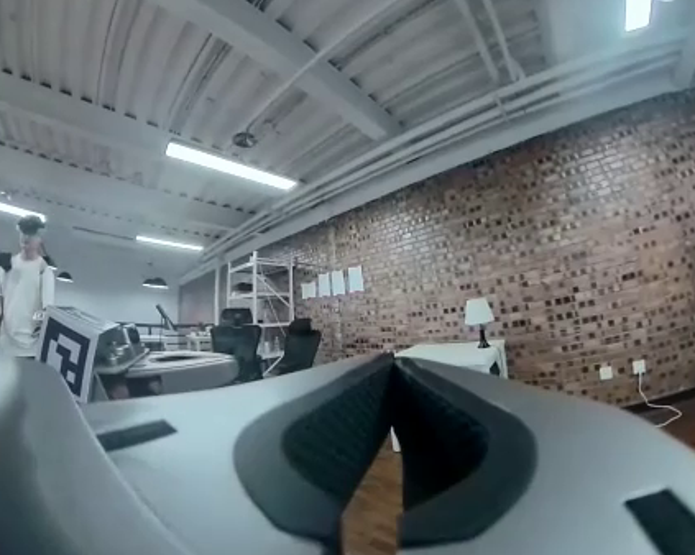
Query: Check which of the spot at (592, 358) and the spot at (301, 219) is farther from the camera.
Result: The spot at (301, 219).
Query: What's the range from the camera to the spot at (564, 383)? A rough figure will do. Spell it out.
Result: One hundred thirty-six centimetres.
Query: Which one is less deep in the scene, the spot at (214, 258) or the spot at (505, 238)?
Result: The spot at (505, 238).
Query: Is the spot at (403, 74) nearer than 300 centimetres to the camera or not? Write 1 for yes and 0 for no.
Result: 1
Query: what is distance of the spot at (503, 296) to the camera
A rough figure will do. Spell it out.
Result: One hundred seventy centimetres.
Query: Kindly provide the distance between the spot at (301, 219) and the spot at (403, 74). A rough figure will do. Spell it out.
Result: Two hundred forty-three centimetres.
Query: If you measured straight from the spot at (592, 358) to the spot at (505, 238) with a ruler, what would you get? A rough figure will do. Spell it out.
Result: One hundred thirteen centimetres.
